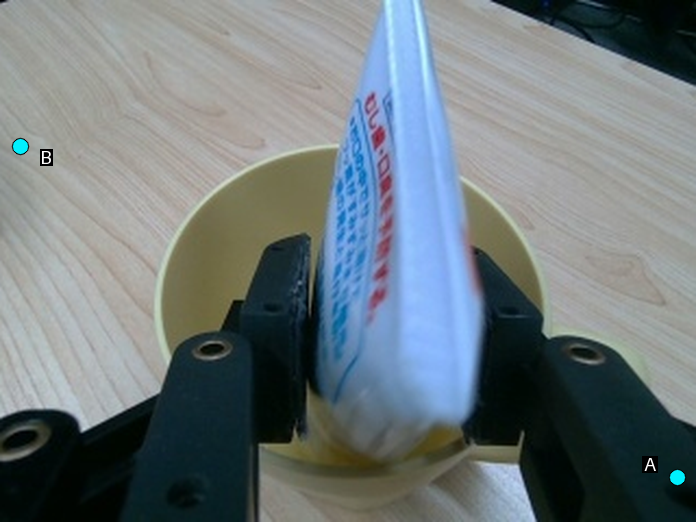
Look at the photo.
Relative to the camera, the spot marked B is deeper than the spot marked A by 22.7 cm.
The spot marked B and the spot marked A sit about 33.8 cm from each other.
